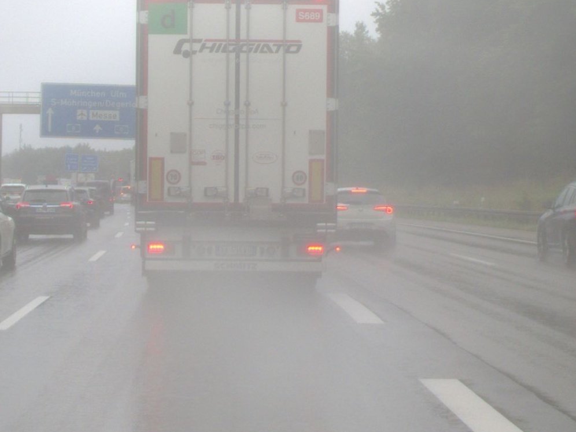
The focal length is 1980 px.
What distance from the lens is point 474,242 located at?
82.3 ft

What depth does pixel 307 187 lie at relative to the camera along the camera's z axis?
992 inches

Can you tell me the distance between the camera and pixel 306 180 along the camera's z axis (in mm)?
25048

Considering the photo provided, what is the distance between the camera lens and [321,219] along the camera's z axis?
82.7ft

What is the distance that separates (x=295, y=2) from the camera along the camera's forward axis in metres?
25.2
